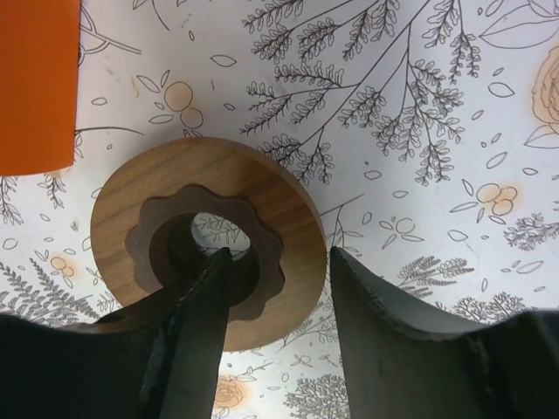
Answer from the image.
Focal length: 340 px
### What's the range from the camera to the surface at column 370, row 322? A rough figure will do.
Approximately 8 cm.

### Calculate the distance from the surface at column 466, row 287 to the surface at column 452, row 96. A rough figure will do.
Somewhere around 9 cm.

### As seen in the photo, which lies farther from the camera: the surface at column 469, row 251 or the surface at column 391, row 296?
My answer is the surface at column 469, row 251.

